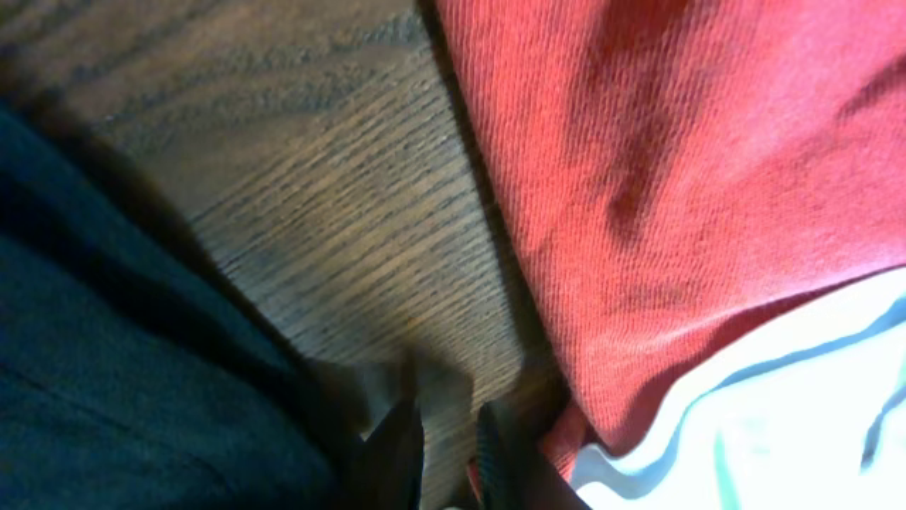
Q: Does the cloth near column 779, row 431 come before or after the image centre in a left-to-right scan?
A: after
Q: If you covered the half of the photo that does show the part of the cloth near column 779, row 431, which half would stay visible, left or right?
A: left
